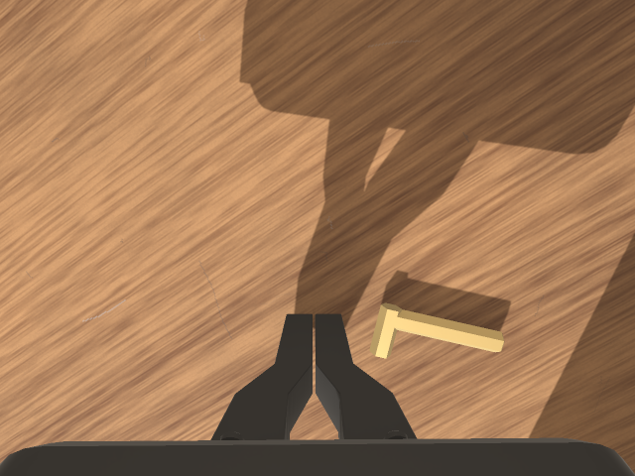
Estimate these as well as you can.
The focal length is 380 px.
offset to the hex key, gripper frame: right: 0.040 metres, up: 0.004 metres, back: 0.005 metres
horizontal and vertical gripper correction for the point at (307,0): left: 0.002 metres, up: 0.107 metres
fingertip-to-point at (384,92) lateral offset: right: 0.024 metres
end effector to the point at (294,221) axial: 0.015 metres
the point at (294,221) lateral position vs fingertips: left: 0.007 metres
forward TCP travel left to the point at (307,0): 0.034 metres
